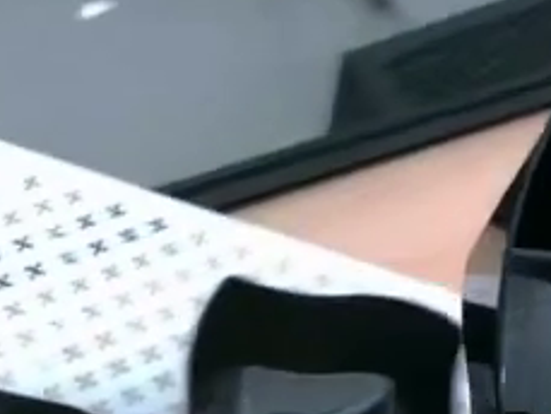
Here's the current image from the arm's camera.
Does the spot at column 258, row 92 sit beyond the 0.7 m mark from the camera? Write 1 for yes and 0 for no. 1
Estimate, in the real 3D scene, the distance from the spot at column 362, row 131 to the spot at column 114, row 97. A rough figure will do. ~1.1 m
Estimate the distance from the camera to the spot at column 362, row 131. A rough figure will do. Around 0.5 m.
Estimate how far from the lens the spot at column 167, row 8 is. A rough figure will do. 1.6 m, roughly.
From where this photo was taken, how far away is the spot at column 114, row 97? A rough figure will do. Its depth is about 1.5 m.
